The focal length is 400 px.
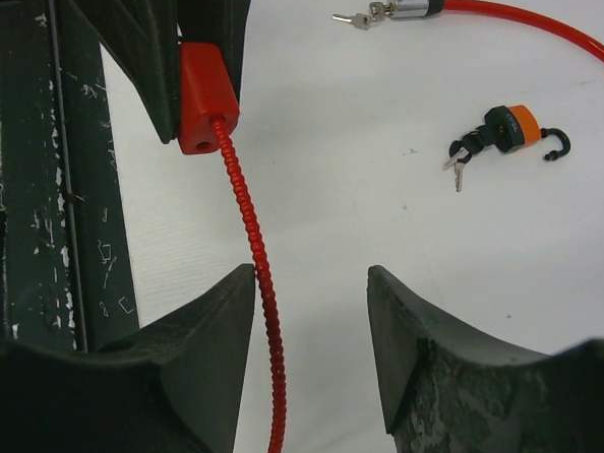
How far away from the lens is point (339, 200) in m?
0.354

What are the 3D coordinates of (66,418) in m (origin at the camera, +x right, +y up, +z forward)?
(-0.025, -0.021, 0.043)

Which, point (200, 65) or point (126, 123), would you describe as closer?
point (200, 65)

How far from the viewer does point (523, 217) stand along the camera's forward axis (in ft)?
1.217

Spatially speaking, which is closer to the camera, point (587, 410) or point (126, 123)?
point (587, 410)

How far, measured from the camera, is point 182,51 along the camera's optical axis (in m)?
0.147

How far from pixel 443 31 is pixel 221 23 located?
37.3cm

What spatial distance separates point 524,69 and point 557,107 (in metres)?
0.056

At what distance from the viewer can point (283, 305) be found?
31.7 centimetres

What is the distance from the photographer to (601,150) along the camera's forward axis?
1.349 feet

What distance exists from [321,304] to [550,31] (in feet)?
1.417

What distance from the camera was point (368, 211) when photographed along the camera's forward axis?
1.158ft

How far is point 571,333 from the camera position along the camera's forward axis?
13.28 inches

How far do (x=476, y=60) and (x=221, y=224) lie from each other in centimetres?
33.3

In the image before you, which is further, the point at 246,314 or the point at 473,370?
the point at 246,314

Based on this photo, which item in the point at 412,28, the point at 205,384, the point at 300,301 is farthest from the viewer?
the point at 412,28

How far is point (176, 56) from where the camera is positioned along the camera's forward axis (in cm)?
14.5

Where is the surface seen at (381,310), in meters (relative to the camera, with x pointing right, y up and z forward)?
(0.023, -0.024, 0.116)

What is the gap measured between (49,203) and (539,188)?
1.450ft

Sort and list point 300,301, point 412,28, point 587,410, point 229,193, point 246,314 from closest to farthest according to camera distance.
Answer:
point 587,410 < point 246,314 < point 300,301 < point 229,193 < point 412,28

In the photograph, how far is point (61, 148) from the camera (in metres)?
0.343

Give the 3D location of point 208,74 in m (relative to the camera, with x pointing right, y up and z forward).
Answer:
(-0.034, 0.056, 0.148)

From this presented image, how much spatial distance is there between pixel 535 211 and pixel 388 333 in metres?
0.339
